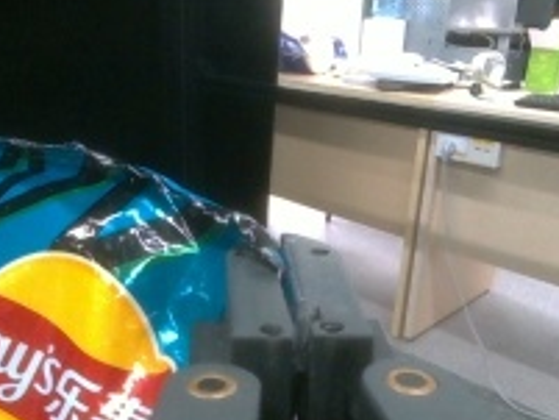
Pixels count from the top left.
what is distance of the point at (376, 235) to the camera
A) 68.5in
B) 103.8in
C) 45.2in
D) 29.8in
B
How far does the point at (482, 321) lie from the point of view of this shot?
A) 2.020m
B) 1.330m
A
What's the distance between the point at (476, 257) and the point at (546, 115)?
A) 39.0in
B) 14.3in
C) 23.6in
C
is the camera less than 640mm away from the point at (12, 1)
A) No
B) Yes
A
